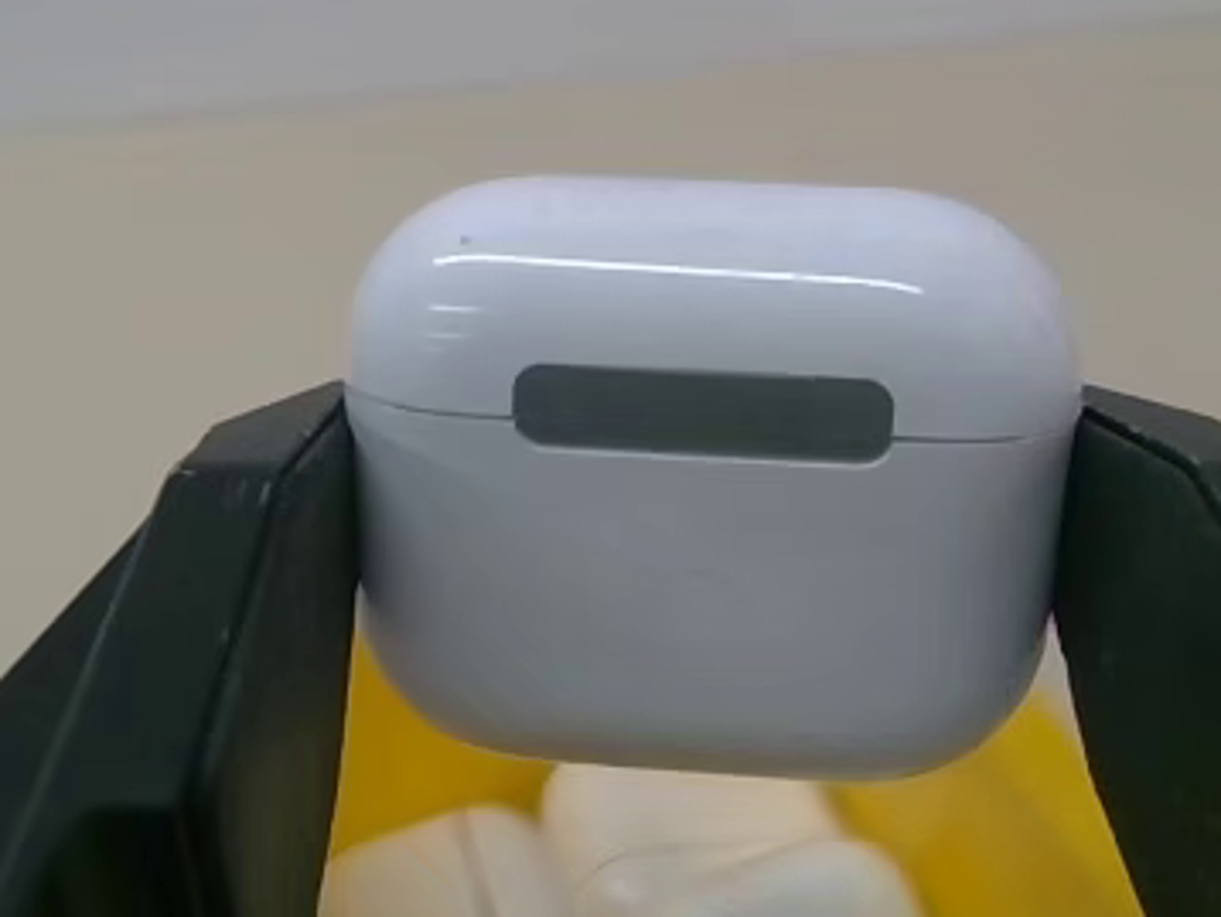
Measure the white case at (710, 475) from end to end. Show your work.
Real size ≈ 4.6 cm
Edges: (359, 456), (1060, 495)
Size in the image = √((1060 − 359)² + (495 − 456)²) = 702 px
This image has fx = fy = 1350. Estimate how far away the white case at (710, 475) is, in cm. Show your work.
Distance = focal length × real size / size in the image = 1350 × 4.6 / 702 = 8.8 cm
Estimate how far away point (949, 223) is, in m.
0.086
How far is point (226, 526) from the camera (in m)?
0.074
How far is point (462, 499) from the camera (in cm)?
8.9
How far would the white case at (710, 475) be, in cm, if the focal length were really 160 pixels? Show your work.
Distance = focal length × real size / size in the image = 160 × 4.6 / 702 = 1.0 cm
